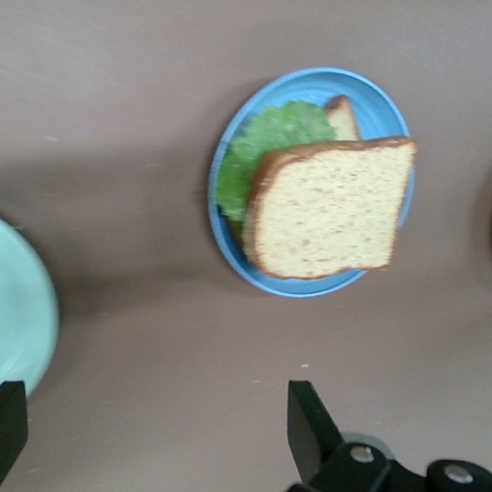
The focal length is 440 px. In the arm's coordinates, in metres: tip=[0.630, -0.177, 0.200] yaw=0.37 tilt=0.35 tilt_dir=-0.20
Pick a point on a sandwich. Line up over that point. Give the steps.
Sandwich: at (328, 221)
Spot straight below the gripper: (96, 234)
Offset right in the image ≈ 0.174 m
Offset up in the image ≈ 0.009 m
Image right, in the arm's axes = (cos(yaw), sin(yaw)) = (cos(0.37), sin(0.37)) = (0.932, 0.362)
Image up, in the arm's axes = (-sin(yaw), cos(yaw)) = (-0.362, 0.932)
Move = offset right · image right + offset up · image up = 0.174 · (0.932, 0.362) + 0.009 · (-0.362, 0.932) = (0.159, 0.071) m
New position = tip + move = (0.630, -0.177) + (0.159, 0.071) = (0.789, -0.106) m
Distance to move = √(0.159² + 0.071²) = 0.174 m
Lined up before moving (within 0.02 m)? 0.174 ≥ 0.02, so no
